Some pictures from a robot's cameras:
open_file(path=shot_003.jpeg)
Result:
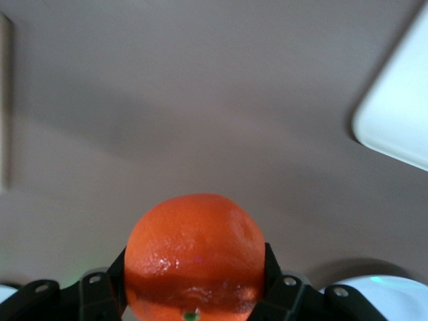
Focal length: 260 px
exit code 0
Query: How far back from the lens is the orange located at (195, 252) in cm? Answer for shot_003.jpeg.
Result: 10.9
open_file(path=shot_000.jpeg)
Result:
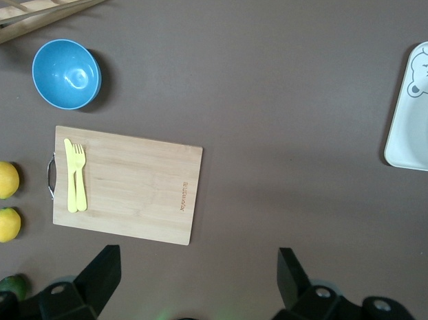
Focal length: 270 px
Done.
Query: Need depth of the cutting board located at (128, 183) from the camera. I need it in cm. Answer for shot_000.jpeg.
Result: 60.9
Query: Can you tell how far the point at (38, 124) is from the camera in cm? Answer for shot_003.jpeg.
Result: 33.6
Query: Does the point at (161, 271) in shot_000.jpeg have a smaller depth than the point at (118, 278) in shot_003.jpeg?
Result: No
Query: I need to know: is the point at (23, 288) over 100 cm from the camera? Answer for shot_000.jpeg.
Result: No
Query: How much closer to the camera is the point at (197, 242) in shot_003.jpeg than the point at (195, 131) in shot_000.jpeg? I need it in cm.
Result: 48.4
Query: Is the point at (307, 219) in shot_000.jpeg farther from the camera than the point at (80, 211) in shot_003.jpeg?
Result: Yes
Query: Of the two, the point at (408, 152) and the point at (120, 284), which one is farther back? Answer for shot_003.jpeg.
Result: point at (408, 152)
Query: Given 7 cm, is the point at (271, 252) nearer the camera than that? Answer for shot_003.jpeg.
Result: No
